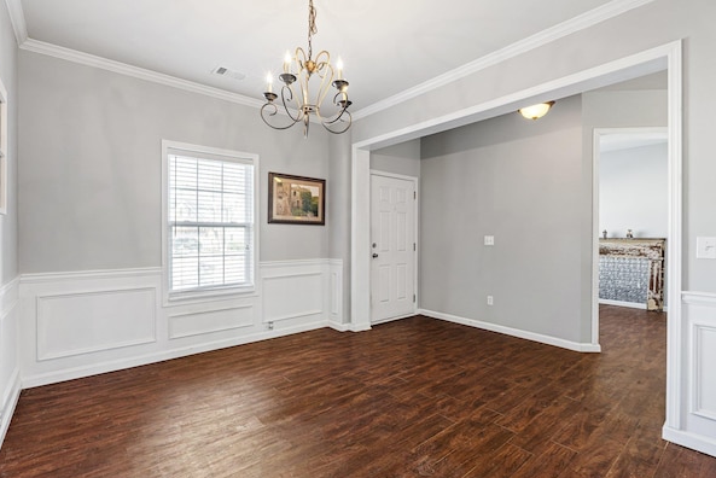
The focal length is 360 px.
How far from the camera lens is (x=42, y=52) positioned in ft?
9.58

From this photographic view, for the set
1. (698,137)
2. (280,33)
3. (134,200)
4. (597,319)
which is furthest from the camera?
(597,319)

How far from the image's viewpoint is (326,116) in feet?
15.7

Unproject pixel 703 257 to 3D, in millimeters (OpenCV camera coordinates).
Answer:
(2014, 109, 2170)

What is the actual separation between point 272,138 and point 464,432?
3.58 meters

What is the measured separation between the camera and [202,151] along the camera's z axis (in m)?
3.77

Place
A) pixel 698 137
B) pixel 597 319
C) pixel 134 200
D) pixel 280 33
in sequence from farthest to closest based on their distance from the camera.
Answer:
pixel 597 319, pixel 134 200, pixel 280 33, pixel 698 137

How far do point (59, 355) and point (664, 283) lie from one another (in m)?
8.20

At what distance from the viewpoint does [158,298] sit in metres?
3.52

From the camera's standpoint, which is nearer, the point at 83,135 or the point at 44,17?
the point at 44,17

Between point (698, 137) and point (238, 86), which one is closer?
point (698, 137)

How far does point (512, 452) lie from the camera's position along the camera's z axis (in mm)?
2128

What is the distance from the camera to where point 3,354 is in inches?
87.9

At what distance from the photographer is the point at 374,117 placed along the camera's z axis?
439cm

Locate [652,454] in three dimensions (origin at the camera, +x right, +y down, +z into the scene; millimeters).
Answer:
(1694, 1242, 2134)

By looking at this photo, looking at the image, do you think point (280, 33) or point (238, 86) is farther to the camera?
point (238, 86)

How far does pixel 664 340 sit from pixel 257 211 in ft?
16.5

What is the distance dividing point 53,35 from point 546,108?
180 inches

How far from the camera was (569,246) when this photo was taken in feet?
13.5

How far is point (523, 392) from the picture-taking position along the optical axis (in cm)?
291

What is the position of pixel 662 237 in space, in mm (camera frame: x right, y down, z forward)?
(5276, -32, 6431)

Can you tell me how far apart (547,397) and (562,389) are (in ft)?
0.82

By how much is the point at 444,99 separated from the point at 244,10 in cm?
197
